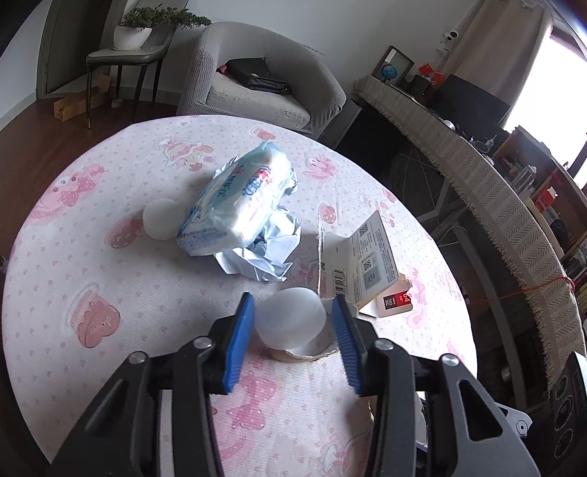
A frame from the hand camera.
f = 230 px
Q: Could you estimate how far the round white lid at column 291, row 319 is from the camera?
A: approximately 11.8 cm
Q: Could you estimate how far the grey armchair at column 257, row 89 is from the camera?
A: approximately 92.7 cm
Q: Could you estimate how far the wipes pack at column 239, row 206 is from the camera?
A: approximately 9.1 cm
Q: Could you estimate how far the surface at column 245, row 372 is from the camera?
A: approximately 11.0 cm
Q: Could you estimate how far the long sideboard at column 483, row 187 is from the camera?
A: approximately 60.0 cm
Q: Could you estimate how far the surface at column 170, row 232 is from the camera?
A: approximately 13.7 cm
